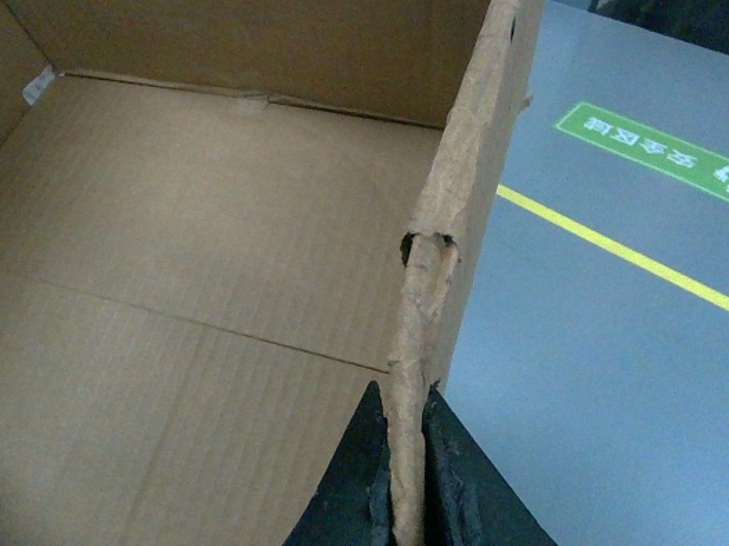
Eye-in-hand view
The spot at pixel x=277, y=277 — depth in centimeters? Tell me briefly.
The spot at pixel x=277, y=277 has a depth from the camera of 29 cm.
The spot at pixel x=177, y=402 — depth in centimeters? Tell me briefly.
The spot at pixel x=177, y=402 has a depth from the camera of 26 cm.
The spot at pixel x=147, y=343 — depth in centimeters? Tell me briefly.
The spot at pixel x=147, y=343 has a depth from the camera of 27 cm.
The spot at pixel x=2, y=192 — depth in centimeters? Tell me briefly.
The spot at pixel x=2, y=192 has a depth from the camera of 32 cm.
